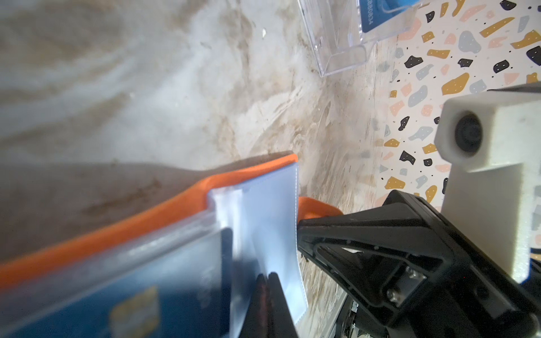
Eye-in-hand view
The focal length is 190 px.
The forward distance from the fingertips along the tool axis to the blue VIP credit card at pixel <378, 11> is 9.3 cm.
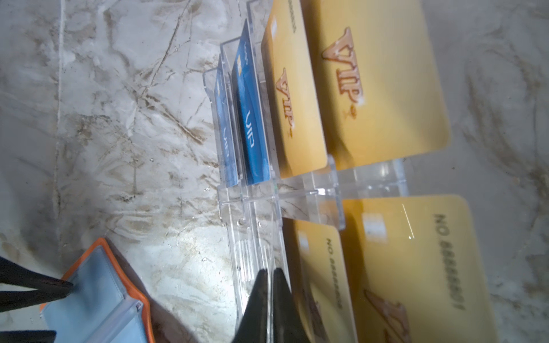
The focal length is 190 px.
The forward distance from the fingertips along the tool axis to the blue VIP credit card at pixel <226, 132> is 10.7 cm.
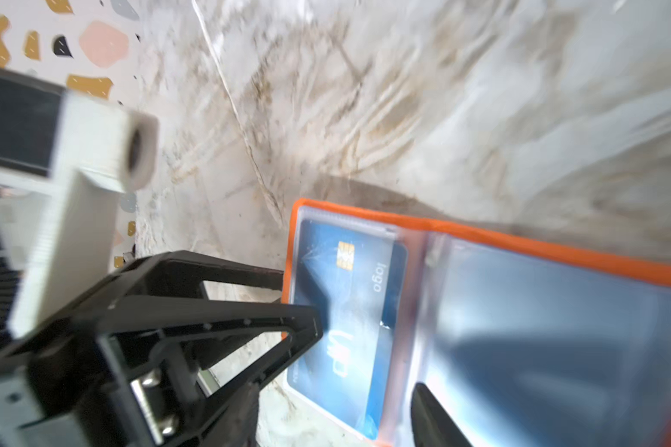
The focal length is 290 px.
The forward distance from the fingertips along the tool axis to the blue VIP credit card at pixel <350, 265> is 4.7 cm.
